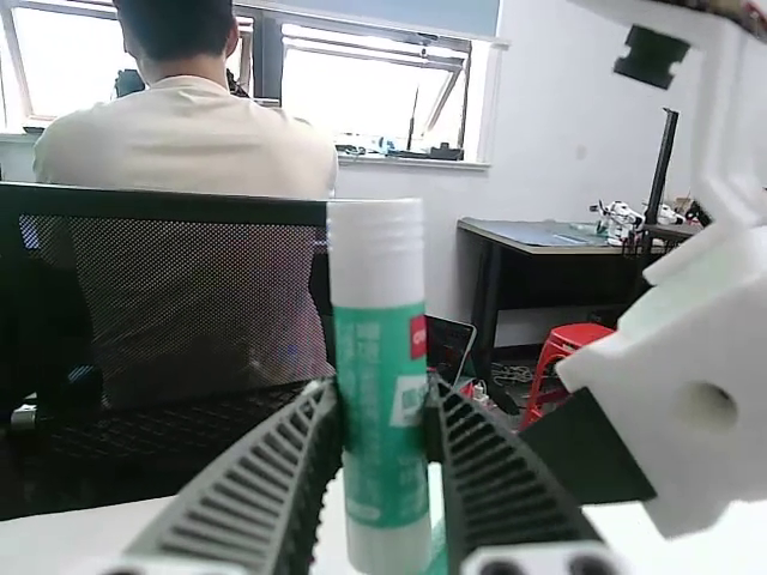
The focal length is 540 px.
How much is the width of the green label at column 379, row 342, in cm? 1.6
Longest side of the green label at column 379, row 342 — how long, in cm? 4.9
